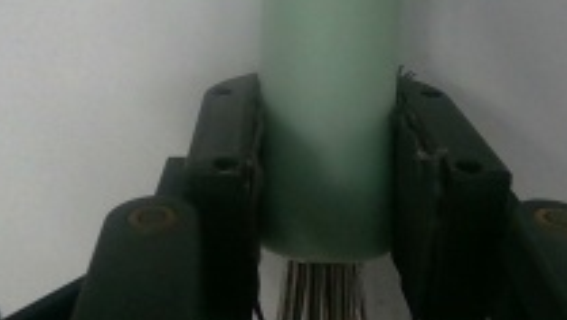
1. The pale green handle at pixel [326, 20] to the point at [112, 188], how far? Measure in millimetres. Leave out the unit.
57
2. How far from the camera would you say the pale green handle at pixel [326, 20] is? Measure in millimetres. Leave out the unit.
80
3. camera to the point at [329, 286] distance pls
Measure in millimetres. Leave out the unit.
93
4. Which is closer: the point at [522, 231], the point at [112, 188]?
point at [522, 231]
